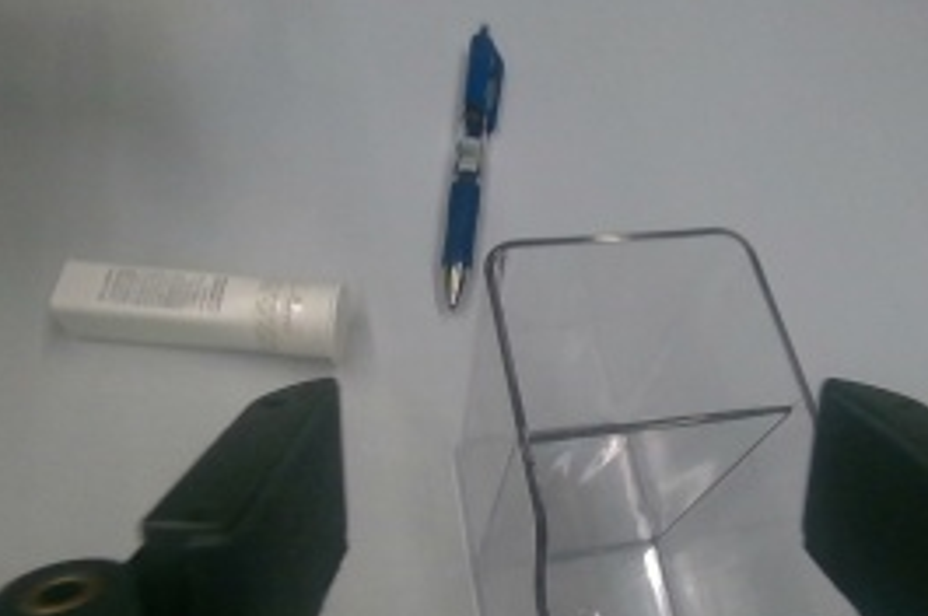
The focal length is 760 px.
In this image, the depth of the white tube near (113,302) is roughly 23.7 cm.
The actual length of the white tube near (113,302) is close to 9.0 cm.
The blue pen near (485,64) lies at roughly 32.4 cm from the camera.
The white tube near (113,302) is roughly 2.2 cm across.
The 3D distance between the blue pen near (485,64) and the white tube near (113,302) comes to 18.2 cm.
